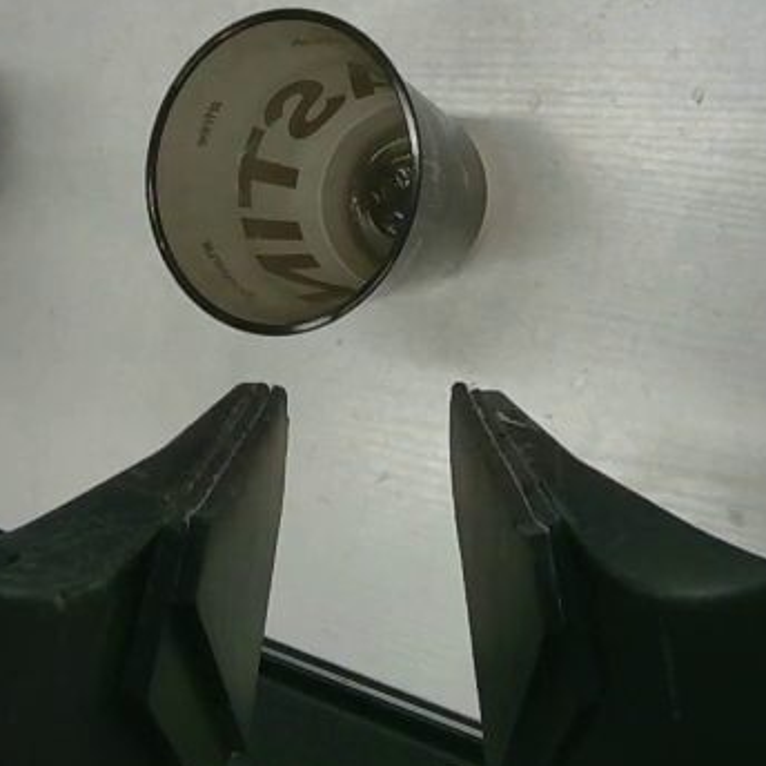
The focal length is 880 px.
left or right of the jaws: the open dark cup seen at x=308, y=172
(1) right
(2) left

(2)

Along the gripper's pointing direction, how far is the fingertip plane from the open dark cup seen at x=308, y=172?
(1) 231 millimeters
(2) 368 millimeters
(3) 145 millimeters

(3)

